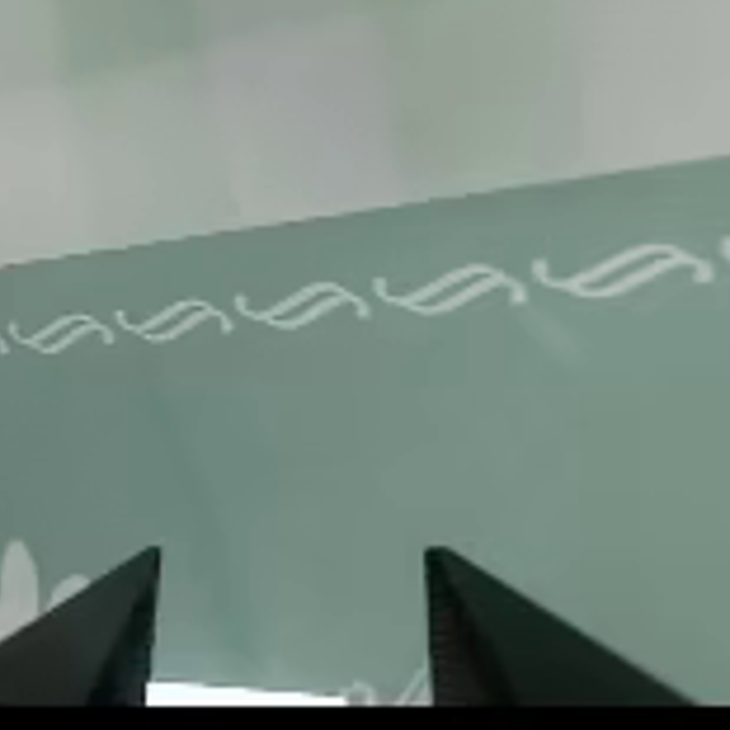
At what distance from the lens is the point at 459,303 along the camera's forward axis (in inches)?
9.29

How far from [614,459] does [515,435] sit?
2.1cm

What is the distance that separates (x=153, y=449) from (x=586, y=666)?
0.534ft

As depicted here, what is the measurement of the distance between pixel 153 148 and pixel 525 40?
9.2cm

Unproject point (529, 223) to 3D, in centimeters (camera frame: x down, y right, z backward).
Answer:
(-2.9, 3.4, -22.5)

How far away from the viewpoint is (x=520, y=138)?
220 millimetres

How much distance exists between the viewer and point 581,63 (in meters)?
0.211

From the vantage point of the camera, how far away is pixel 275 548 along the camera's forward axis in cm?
27.7

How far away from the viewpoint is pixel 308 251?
0.247 m

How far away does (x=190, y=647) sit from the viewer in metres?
0.299

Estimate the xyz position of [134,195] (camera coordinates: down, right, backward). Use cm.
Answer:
(-4.1, -5.6, -26.0)

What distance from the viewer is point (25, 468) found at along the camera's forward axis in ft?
0.997

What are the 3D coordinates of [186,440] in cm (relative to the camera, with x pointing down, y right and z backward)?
(2.0, -4.6, -27.8)

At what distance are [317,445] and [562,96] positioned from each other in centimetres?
9.9

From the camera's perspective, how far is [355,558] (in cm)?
26.7

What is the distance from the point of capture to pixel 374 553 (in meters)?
0.264

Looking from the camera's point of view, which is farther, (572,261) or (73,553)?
(73,553)

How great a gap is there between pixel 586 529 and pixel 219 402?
9.4cm

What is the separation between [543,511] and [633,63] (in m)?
0.096
